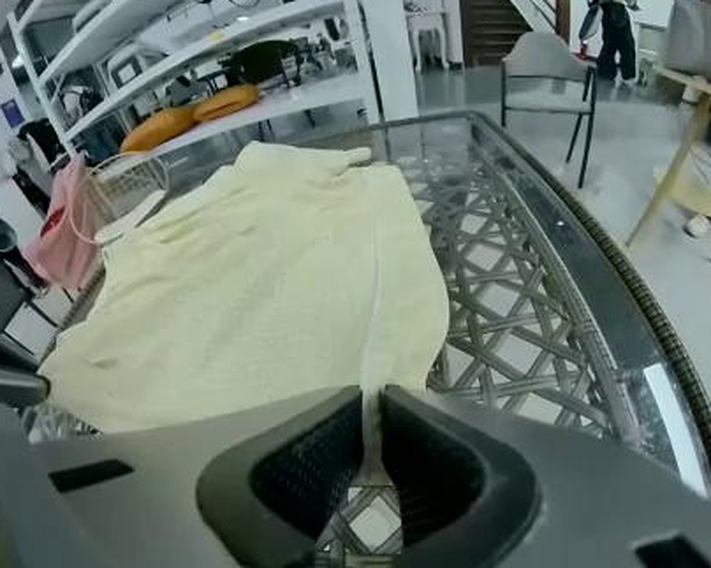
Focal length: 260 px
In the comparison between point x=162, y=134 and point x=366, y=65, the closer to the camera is point x=366, y=65.
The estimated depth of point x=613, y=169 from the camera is 116.4 cm.
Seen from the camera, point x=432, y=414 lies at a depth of 8.1 cm.
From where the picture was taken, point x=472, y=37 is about 229.8 cm away.
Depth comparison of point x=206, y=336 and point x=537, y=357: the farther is point x=206, y=336.
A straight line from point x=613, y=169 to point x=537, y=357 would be 198.5 cm long.
